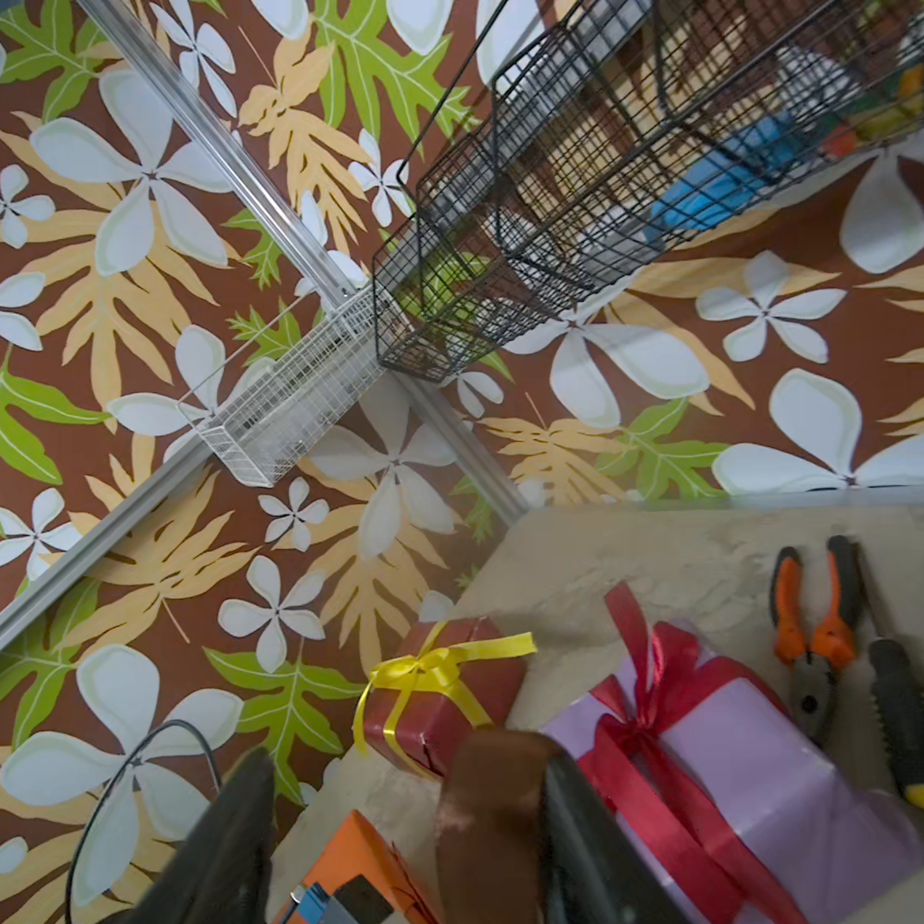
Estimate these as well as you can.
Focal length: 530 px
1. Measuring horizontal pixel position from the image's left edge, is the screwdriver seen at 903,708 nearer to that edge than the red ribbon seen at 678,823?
no
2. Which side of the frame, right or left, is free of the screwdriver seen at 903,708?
left
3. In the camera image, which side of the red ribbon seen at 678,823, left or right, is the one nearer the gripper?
left
